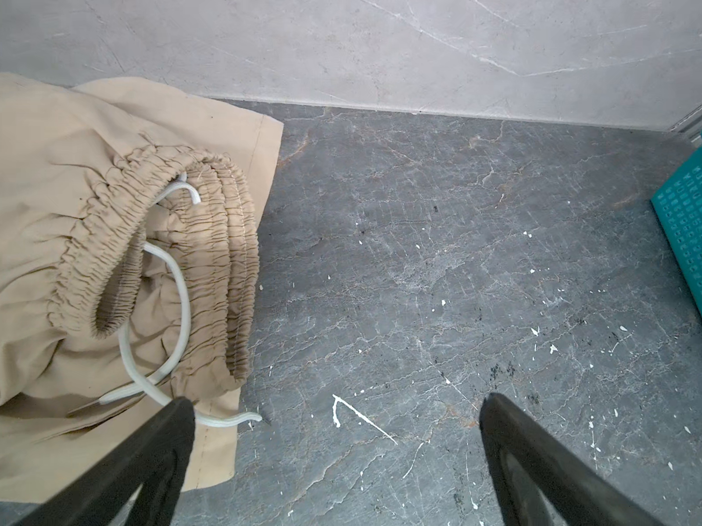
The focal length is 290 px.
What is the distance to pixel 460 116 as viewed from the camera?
19.06 inches

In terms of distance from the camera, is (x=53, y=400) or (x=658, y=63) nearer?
(x=53, y=400)

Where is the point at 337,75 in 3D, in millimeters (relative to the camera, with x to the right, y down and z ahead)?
(-20, -256, 418)

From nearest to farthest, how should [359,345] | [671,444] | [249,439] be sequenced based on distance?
[249,439], [359,345], [671,444]

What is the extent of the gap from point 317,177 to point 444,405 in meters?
0.280

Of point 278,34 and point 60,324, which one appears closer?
point 60,324

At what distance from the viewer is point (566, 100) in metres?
0.519

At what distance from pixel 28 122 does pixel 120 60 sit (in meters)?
0.263

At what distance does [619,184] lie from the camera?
0.496 metres

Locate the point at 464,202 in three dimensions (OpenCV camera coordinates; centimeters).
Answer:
(15.5, -7.9, 40.9)

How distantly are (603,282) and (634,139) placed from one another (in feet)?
1.146

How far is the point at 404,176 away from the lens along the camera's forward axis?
1.333 feet

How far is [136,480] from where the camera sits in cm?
6.7

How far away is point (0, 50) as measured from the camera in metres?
0.327

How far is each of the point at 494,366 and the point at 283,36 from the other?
44.6 centimetres

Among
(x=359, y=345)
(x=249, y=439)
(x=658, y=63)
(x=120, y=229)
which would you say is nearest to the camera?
(x=120, y=229)

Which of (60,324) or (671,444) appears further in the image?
(671,444)

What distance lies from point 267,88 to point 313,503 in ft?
1.518

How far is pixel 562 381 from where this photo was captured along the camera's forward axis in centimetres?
33.4

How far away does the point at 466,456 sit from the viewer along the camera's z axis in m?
0.283

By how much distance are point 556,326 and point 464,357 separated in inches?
5.15

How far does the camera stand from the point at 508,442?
0.270ft

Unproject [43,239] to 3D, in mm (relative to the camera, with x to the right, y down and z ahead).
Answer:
(-174, -13, 158)
